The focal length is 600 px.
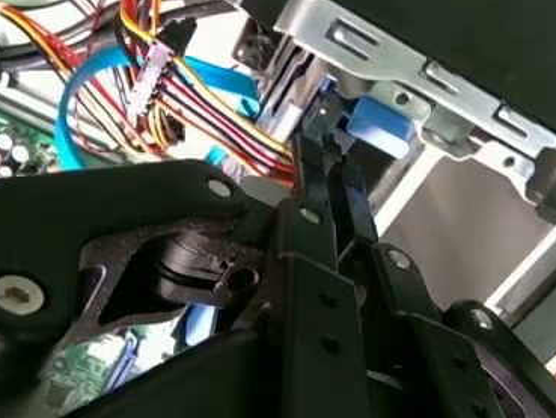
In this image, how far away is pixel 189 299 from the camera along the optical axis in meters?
0.11

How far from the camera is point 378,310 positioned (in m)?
0.11

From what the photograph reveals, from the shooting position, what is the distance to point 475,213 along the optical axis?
244mm

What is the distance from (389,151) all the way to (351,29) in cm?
3.6

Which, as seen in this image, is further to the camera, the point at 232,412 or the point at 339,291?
the point at 339,291

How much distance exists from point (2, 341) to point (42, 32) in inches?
7.56

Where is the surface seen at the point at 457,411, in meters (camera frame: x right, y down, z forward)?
(0.025, 0.028, 0.082)

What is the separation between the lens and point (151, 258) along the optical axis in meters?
0.11

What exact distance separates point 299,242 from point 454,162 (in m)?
0.19

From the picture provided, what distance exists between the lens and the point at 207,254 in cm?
11.0

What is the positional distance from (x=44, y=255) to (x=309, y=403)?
38mm

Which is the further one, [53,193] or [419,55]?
[419,55]

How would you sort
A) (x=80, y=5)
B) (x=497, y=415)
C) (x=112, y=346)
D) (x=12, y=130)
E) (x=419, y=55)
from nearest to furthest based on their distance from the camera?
(x=497, y=415), (x=419, y=55), (x=80, y=5), (x=12, y=130), (x=112, y=346)

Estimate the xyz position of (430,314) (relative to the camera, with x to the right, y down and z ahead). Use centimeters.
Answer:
(2.9, 2.0, 11.3)

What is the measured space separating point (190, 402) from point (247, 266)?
43 mm

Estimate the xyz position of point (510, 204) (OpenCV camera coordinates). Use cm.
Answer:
(8.5, -0.2, 21.9)

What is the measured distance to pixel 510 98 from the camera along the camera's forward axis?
139 millimetres

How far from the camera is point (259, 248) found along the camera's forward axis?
11.8cm

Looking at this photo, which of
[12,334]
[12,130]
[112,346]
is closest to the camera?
[12,334]

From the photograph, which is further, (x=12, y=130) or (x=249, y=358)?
(x=12, y=130)

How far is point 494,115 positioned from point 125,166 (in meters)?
0.09

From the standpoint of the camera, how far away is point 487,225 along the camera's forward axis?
230mm

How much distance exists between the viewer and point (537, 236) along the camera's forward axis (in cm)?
16.9
